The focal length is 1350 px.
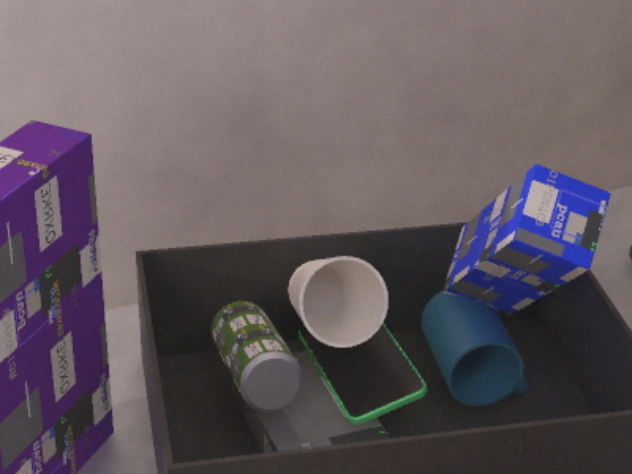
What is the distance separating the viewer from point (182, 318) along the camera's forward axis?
1271 mm

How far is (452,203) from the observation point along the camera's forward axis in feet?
5.964

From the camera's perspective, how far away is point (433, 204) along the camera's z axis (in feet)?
5.920

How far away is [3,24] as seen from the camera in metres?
1.425

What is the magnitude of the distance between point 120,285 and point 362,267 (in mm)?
553

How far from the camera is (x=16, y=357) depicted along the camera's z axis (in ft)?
3.347

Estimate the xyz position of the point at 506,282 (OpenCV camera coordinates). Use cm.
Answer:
(16.3, 3.8, 115.2)

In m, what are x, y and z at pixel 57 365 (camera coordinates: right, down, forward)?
(-0.205, 0.102, 1.079)

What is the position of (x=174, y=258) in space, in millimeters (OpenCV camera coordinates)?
(-129, 19, 1235)

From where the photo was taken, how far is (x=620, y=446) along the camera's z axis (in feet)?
3.458

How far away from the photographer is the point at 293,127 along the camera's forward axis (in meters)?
1.646

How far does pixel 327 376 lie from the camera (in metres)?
1.190

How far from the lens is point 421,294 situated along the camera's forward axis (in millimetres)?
1310
